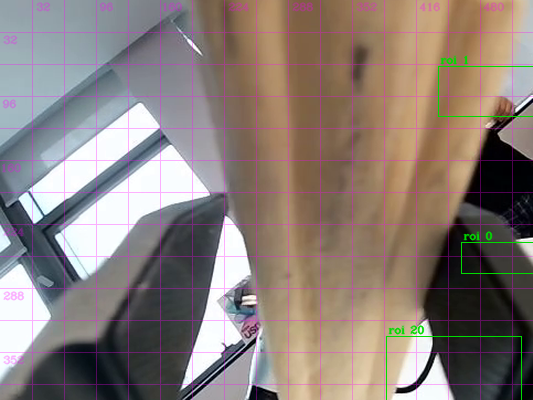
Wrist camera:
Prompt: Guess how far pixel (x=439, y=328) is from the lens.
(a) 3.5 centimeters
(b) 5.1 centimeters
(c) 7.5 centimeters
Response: c

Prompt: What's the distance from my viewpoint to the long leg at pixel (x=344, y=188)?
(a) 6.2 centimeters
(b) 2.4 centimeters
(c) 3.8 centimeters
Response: a

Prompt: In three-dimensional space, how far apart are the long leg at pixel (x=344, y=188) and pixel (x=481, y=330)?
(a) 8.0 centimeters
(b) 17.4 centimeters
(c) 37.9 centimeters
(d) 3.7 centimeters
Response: d

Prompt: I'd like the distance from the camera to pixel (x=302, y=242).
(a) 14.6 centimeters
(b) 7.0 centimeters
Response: b

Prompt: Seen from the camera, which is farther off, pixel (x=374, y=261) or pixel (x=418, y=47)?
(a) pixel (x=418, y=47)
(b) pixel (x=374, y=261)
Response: b

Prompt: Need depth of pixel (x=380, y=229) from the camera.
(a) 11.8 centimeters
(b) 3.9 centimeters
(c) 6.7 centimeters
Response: c

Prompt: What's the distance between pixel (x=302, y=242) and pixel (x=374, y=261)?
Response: 1.7 centimeters

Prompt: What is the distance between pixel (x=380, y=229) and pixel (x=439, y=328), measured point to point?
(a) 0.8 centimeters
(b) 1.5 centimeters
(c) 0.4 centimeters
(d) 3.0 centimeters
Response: d

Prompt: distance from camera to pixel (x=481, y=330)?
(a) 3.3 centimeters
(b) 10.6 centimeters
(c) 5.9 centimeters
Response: c

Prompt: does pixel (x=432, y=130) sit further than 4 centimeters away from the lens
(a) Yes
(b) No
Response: a

